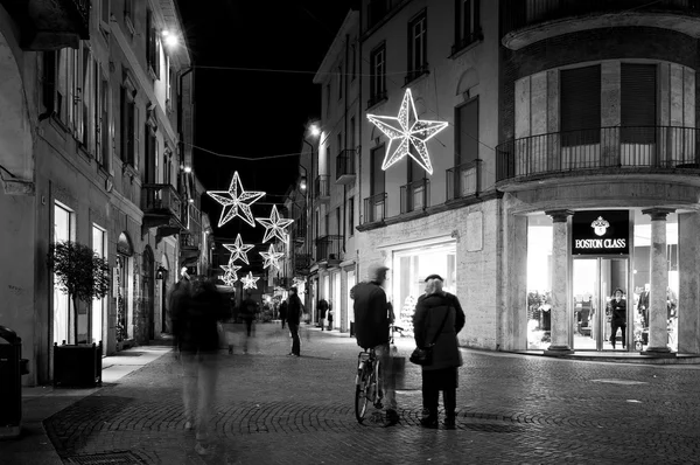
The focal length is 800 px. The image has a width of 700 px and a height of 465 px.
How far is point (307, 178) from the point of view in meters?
57.3

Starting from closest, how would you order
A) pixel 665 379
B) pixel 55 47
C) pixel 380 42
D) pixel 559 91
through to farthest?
pixel 55 47 < pixel 665 379 < pixel 559 91 < pixel 380 42

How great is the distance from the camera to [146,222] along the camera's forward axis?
2683cm

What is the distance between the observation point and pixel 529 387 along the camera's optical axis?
1415 cm

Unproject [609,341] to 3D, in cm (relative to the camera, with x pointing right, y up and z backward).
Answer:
(755, -317, -2325)

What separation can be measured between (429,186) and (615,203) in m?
8.09

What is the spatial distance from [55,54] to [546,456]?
37.5 feet

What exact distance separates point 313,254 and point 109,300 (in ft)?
105

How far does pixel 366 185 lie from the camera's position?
3453cm

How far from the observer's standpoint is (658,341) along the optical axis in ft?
70.8

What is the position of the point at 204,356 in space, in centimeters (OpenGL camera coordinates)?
(-152, -130, -838)

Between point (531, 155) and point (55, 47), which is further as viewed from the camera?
point (531, 155)

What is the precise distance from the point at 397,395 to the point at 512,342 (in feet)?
37.1

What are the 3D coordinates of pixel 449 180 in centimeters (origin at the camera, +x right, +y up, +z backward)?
(332, 173, -2659)

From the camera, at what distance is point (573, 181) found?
2153 cm

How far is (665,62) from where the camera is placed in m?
21.3

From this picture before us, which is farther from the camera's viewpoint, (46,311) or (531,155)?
(531,155)

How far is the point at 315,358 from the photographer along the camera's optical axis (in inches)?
822

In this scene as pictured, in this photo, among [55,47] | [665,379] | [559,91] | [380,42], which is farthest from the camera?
[380,42]

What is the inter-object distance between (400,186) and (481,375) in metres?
15.3

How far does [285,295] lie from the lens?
232 feet

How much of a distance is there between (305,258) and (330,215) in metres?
8.77

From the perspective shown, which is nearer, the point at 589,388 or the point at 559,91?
the point at 589,388
